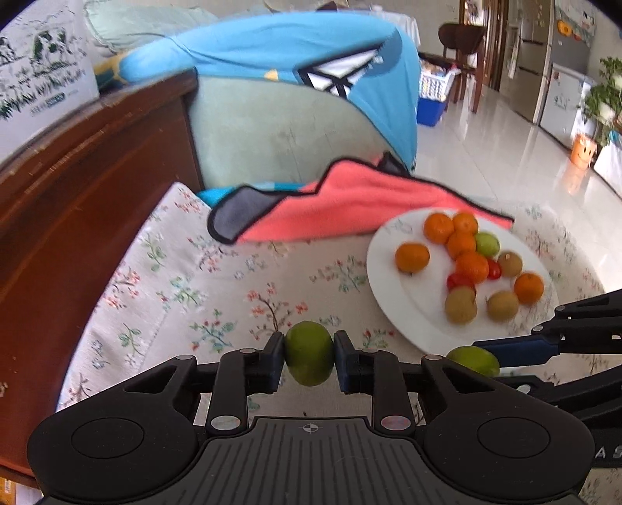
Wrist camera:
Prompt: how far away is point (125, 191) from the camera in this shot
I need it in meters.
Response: 0.240 m

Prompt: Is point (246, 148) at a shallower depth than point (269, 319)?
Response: no

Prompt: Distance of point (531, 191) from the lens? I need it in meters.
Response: 1.047 m

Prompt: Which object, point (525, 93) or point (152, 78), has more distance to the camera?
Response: point (525, 93)

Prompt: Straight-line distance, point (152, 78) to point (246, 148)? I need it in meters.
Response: 0.172 m

